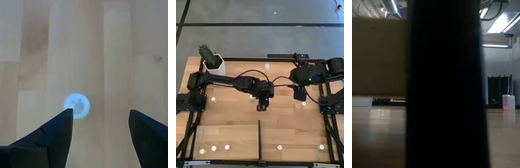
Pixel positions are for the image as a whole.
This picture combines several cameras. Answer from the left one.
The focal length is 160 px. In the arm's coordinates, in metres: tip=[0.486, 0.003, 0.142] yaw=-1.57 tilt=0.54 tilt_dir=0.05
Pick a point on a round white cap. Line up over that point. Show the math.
Round white cap: pixel (76, 106)
Spot straight below the gripper: (97, 118)
Gap right in the image ≈ -0.032 m
Gap up in the image ≈ 0.020 m
Image right, in the arm's axes = (cos(yaw), sin(yaw)) = (cos(-1.57), sin(-1.57)) = (0.001, -1.000)
Image up, in the arm's axes = (-sin(yaw), cos(yaw)) = (1.000, 0.001)
Move = gap right × image right + gap up × image up = -0.032 × (0.001, -1.000) + 0.020 × (1.000, 0.001) = (0.020, 0.032) m
New position = tip + move = (0.486, 0.003) + (0.020, 0.032) = (0.506, 0.035) m
Distance to move = √(0.020² + 0.032²) = 0.038 m
Already lined up (within 0.02 m)? 0.038 ≥ 0.02, so no
